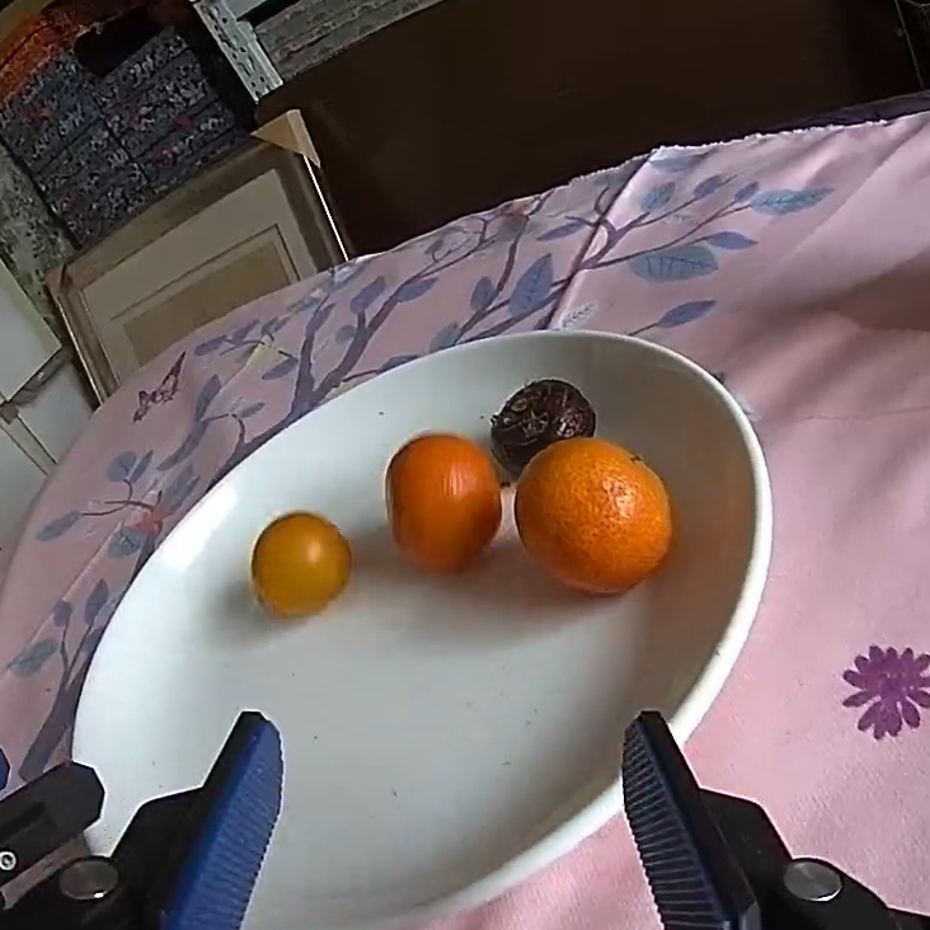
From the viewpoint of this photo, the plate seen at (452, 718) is 23.0 cm away.
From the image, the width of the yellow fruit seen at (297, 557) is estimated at 3.7 cm.
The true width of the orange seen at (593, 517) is 4.6 cm.
